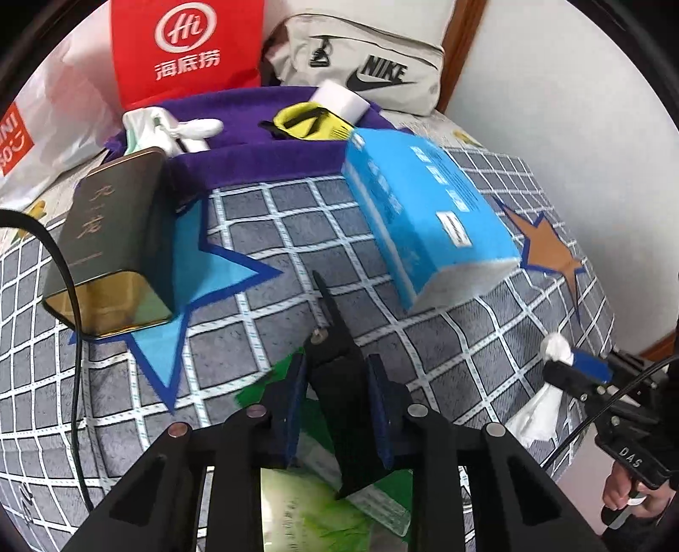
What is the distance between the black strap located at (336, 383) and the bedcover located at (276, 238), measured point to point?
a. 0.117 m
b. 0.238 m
a.
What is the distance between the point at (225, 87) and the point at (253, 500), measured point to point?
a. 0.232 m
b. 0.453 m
b.
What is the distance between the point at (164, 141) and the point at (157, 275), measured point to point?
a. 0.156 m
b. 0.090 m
a.
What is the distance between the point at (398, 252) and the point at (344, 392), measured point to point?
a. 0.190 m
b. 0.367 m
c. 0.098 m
c.
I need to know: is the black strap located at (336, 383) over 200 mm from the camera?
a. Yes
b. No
b.
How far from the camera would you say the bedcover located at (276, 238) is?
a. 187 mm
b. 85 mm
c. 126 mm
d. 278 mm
a.
